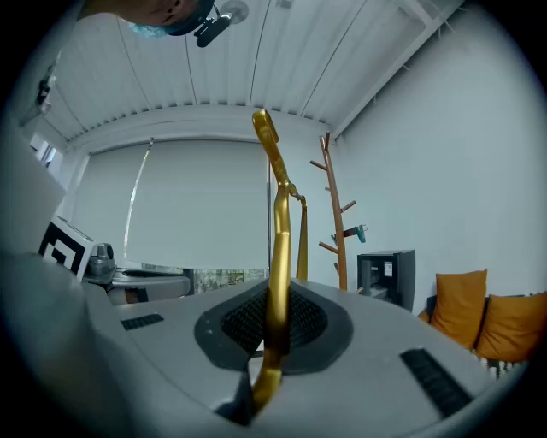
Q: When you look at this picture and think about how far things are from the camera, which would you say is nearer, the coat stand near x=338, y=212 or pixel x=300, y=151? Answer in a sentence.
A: Of the two, the coat stand near x=338, y=212 and pixel x=300, y=151, the one nearest the camera is the coat stand near x=338, y=212.
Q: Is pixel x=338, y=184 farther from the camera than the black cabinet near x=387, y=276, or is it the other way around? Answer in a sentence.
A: Looking at pixel x=338, y=184 and the black cabinet near x=387, y=276, the one further back is pixel x=338, y=184.
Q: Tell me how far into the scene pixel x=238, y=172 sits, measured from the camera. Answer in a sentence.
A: Seen from the camera, pixel x=238, y=172 lies at a depth of 1.56 metres.
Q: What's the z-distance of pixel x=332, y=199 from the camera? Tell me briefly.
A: Measured from the camera, pixel x=332, y=199 is 0.57 metres away.
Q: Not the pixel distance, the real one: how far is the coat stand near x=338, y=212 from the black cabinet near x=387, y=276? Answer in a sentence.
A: Taking depth into account, the coat stand near x=338, y=212 and the black cabinet near x=387, y=276 are 0.76 metres apart.
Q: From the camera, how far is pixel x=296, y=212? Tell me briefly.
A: The distance between the lens and pixel x=296, y=212 is 1.38 metres.
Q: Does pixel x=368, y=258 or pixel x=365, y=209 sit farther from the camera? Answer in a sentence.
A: Of pixel x=368, y=258 and pixel x=365, y=209, the camera is farther from pixel x=365, y=209.
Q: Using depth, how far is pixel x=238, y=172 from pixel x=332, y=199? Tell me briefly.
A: Between pixel x=238, y=172 and pixel x=332, y=199, the distance is 1.34 metres.
